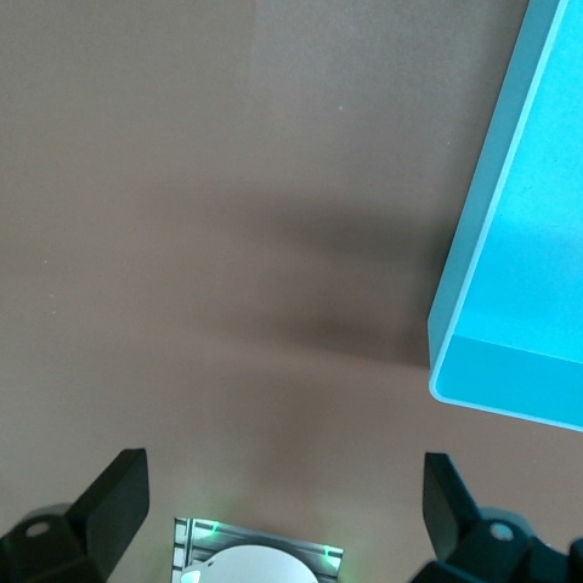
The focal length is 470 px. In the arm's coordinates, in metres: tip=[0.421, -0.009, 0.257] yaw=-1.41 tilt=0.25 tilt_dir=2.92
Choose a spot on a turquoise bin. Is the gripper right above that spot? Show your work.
Turquoise bin: pixel (567, 321)
Where the gripper would land: (333, 262)
Gap right in the image ~ 0.204 m
Gap up in the image ~ -0.051 m
Image right, in the arm's axes = (cos(yaw), sin(yaw)) = (cos(-1.41), sin(-1.41)) = (0.160, -0.987)
Image up, in the arm's axes = (-sin(yaw), cos(yaw)) = (0.987, 0.160)
Move = gap right * image right + gap up * image up = 0.204 * (0.160, -0.987) + (-0.051) * (0.987, 0.160) = (-0.018, -0.210) m
New position = tip + move = (0.421, -0.009) + (-0.018, -0.210) = (0.403, -0.219) m
Distance to move = sqrt((-0.018)**2 + (-0.210)**2) = 0.211 m
Lined up (within 0.02 m)? 0.211 >= 0.02, so no
